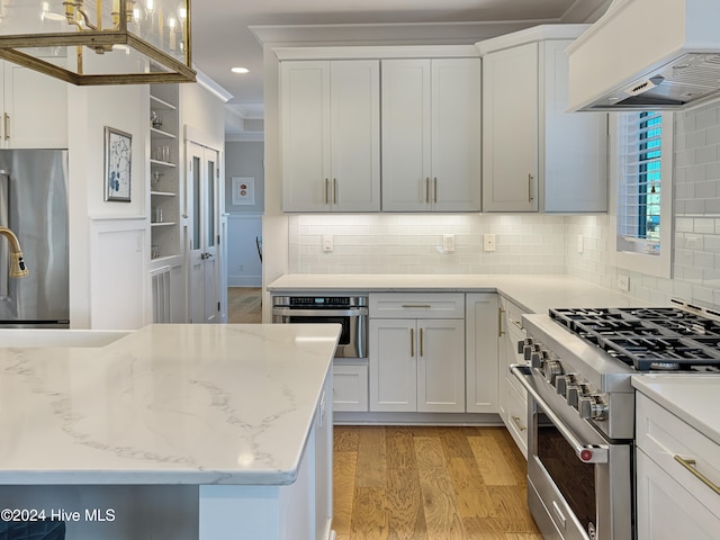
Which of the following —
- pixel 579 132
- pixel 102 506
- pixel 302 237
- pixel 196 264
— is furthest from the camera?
pixel 196 264

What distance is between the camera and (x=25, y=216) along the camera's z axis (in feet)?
12.6

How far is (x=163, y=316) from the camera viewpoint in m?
5.53

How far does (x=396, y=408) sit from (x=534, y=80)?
217cm

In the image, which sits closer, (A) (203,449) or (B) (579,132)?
(A) (203,449)

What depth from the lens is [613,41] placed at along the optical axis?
212cm

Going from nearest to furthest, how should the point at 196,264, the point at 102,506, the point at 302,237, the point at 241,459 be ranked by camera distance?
1. the point at 241,459
2. the point at 102,506
3. the point at 302,237
4. the point at 196,264

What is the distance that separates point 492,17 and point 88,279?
10.2ft

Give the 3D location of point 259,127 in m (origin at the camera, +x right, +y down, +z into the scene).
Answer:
(-1.64, -2.32, 10.45)

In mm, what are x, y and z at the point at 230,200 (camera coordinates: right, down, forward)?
(-2288, -1218, 11305)

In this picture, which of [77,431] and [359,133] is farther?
[359,133]

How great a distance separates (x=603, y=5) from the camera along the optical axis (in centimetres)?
376

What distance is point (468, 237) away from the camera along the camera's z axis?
4496 mm

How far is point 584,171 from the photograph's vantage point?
3824mm

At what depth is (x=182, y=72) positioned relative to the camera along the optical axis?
198 centimetres

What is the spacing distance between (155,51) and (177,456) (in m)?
1.15

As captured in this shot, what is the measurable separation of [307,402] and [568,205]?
9.28 ft

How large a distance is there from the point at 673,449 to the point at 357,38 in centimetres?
370

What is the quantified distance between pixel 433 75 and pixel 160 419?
3368mm

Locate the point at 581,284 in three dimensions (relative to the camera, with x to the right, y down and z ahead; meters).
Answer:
(1.36, 0.09, 3.95)

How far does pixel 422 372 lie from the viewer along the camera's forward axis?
3.96 metres

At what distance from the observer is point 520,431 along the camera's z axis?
10.9 feet

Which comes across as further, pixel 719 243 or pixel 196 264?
pixel 196 264
